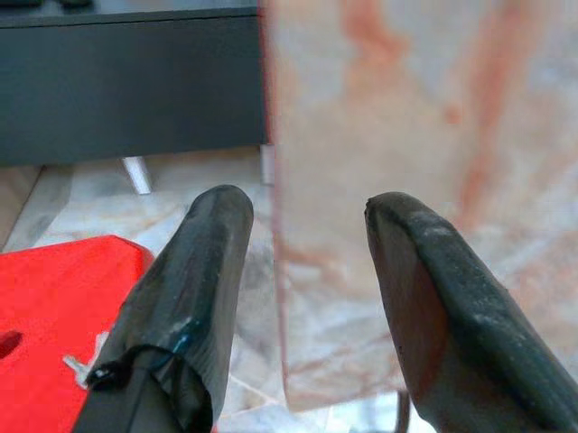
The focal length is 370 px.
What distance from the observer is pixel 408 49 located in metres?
0.17

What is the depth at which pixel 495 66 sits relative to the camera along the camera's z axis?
0.616ft

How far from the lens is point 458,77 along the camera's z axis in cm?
18.9

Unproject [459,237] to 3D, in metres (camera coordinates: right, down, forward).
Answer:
(0.033, 0.004, 0.069)

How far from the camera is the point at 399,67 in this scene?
0.588 ft

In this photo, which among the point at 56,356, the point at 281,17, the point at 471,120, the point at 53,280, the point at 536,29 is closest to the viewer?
the point at 281,17

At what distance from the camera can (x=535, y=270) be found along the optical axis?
13.51 inches

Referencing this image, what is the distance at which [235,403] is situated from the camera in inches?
28.58

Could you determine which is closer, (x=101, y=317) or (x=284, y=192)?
(x=284, y=192)

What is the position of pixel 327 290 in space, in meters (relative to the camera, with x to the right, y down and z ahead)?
(0.033, 0.064, 0.306)

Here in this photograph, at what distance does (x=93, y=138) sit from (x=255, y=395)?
697mm

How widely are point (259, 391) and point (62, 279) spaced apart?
0.49 meters

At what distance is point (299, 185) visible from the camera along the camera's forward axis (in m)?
0.22

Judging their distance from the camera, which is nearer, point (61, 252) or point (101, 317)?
point (101, 317)

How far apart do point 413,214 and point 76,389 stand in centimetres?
35.8

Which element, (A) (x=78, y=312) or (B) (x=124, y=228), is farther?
(B) (x=124, y=228)

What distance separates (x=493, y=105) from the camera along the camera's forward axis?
0.20m

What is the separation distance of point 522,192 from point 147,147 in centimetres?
84.5

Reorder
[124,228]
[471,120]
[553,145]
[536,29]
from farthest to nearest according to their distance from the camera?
[124,228]
[553,145]
[471,120]
[536,29]

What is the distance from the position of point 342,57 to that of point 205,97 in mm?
729

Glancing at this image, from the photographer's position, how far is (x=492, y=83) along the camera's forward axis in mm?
195

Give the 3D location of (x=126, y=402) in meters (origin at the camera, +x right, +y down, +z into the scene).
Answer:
(-0.024, 0.028, 0.054)

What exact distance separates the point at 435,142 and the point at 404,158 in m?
0.02
